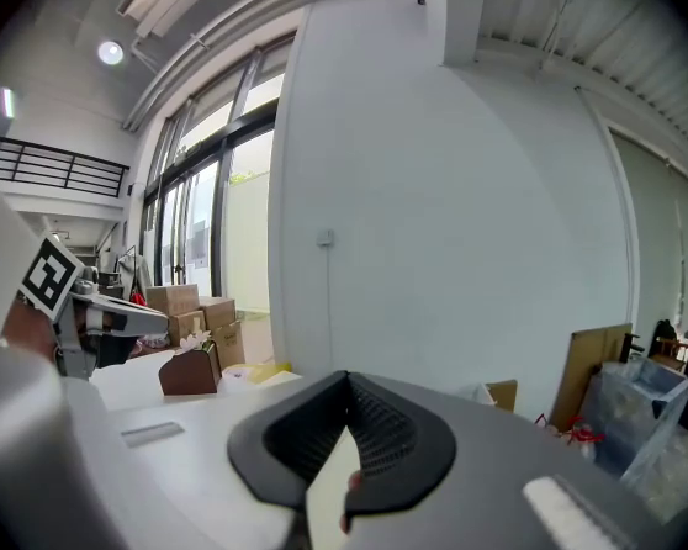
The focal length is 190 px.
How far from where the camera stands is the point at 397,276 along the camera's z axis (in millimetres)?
851

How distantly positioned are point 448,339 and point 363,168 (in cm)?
95.0

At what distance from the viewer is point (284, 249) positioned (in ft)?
3.42

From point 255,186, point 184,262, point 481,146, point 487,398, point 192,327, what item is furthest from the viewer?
point 184,262

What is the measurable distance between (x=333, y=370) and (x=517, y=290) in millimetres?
1021

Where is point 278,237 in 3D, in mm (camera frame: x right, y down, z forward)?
(-380, -218, 1039)

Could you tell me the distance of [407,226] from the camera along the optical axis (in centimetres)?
83.4

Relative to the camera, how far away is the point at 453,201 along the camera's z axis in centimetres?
76.5

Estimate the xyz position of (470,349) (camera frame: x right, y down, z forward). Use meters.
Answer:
(0.599, 0.351, 0.741)

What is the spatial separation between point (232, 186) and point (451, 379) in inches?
92.90

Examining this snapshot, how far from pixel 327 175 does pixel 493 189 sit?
2.788 ft

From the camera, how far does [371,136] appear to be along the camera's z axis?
2.877 feet

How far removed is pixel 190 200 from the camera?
1.92m

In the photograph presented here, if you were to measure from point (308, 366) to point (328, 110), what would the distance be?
1565 mm

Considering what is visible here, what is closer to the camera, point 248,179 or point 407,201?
point 407,201

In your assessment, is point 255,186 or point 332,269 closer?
point 332,269

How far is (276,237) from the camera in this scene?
1040 millimetres

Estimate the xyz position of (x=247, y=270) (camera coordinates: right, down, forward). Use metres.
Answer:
(-0.869, -0.043, 1.574)

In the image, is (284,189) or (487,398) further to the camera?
(284,189)

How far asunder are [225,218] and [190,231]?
2.312 feet

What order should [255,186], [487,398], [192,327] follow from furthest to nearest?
1. [255,186]
2. [192,327]
3. [487,398]

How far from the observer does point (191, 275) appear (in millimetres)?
1877

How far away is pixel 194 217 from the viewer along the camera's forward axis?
6.129 feet
